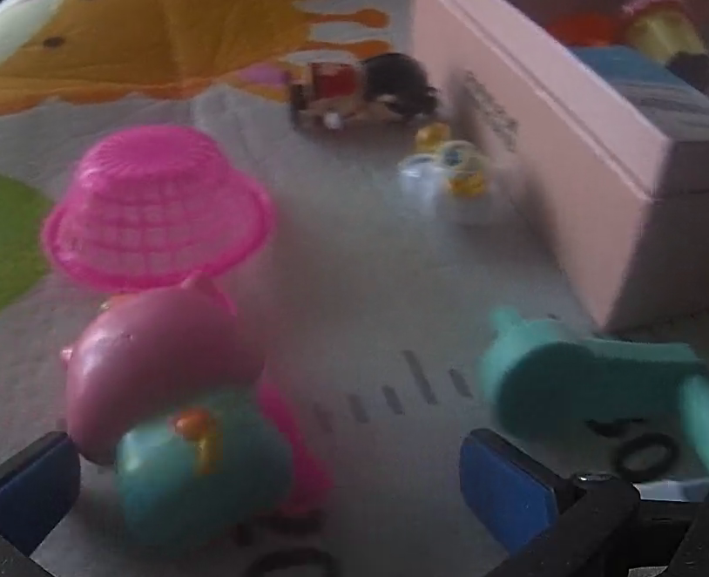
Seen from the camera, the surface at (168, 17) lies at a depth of 14 in.
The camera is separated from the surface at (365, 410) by 7 in.
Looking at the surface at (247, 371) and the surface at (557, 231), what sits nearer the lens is the surface at (247, 371).
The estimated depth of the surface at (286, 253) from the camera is 9 in.
